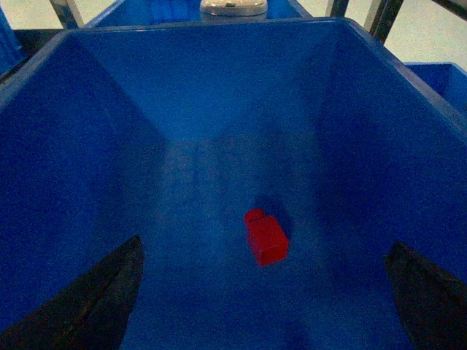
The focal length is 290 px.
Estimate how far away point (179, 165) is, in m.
0.427
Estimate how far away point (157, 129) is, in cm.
44.8
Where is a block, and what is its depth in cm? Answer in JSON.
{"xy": [265, 238], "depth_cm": 30.1}
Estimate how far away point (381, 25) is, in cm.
72.7
